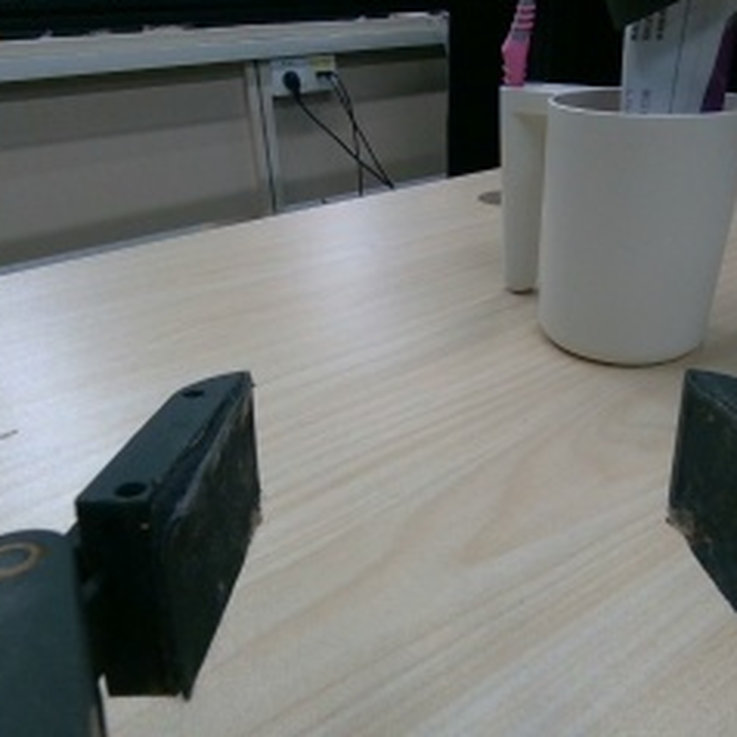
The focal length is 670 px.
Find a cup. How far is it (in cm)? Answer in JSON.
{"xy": [642, 171], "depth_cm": 23.2}
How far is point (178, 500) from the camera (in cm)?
7.2
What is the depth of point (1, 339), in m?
0.32
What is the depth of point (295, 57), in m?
1.62
